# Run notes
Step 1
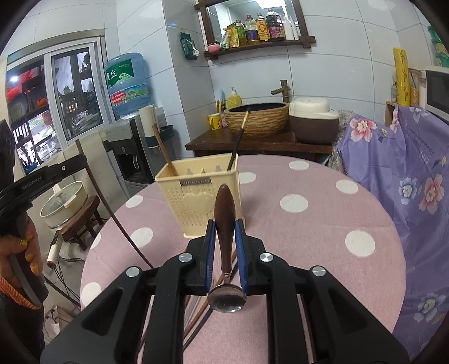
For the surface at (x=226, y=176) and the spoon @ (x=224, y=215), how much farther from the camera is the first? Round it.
approximately 14 cm
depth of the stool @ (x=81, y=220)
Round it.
approximately 46 cm
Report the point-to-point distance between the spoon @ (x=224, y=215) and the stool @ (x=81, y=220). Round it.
approximately 64 cm
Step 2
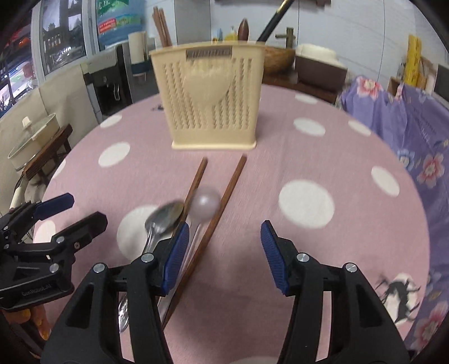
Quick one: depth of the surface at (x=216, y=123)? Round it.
approximately 23 cm
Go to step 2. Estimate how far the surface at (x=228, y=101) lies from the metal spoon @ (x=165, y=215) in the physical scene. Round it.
approximately 16 cm
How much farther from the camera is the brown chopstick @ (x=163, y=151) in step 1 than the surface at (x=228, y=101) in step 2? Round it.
12 cm
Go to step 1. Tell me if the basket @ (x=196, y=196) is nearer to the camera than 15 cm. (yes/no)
no
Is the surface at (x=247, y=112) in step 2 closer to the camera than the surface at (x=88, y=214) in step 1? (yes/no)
yes
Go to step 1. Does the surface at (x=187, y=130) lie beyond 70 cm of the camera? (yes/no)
yes
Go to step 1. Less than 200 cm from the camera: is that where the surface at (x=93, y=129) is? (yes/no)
yes
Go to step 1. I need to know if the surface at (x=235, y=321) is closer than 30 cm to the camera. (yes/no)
yes
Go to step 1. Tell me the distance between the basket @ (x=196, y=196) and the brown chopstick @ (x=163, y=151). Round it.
approximately 12 cm
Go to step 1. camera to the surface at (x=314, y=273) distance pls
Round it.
approximately 6 cm
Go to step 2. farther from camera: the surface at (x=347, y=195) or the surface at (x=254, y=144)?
the surface at (x=254, y=144)
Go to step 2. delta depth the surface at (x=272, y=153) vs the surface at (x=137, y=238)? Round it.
approximately 9 cm
